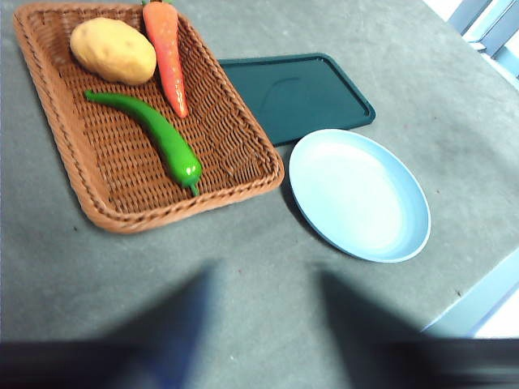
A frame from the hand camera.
Which way, and how far, should the hand shift sideways to be centered on the carrot located at <166, 53> in millimetres? left 117 millimeters
To center the wicker basket located at <60, 144> on the gripper's axis, what sideways and vertical motion is required in millimetres? left 177 millimeters / up 1 millimeter
How far should I advance the hand so its fingertips are level with the carrot located at <166, 53> in millimetres? approx. 354 millimeters
Along the gripper's forward direction, how far do the fingertips have left to the wicker basket located at <60, 144> in millimetres? approx. 200 millimeters
How far vertically does the carrot located at <166, 53> sit from the gripper's forward line, in the gripper's own frame in millimetres? up 75 millimeters
